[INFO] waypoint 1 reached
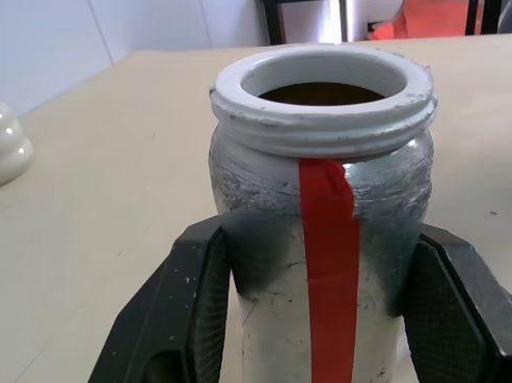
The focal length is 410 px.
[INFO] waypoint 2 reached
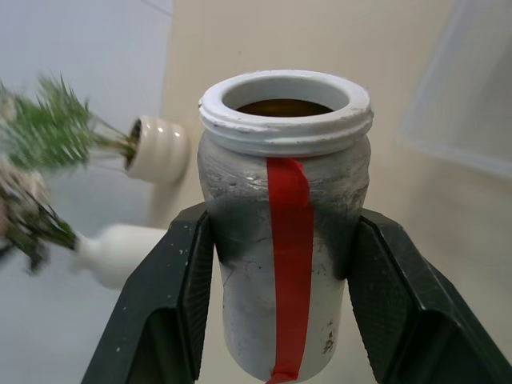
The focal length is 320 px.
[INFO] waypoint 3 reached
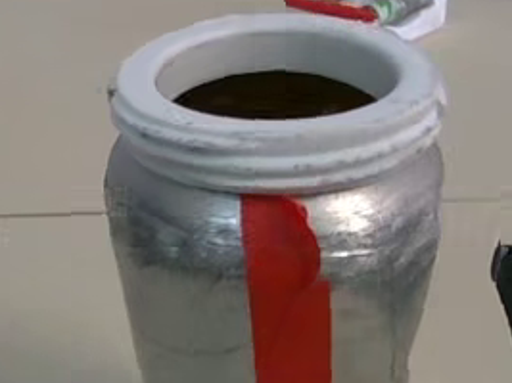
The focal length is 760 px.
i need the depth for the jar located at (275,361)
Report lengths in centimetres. about 9.2 cm
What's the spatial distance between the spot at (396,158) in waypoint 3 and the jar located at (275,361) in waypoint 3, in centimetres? about 2.8 cm
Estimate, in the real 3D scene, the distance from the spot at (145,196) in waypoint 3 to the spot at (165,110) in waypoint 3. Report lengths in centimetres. about 1.1 cm
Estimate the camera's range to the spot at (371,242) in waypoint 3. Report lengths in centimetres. about 8.7 cm
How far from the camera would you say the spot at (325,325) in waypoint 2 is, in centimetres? about 9.2 cm
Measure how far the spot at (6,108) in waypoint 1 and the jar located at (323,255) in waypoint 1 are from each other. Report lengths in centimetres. about 50.8 cm
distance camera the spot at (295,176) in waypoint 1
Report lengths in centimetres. about 6.6 cm
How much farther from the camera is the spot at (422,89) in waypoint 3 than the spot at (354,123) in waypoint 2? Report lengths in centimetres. 2.6 cm
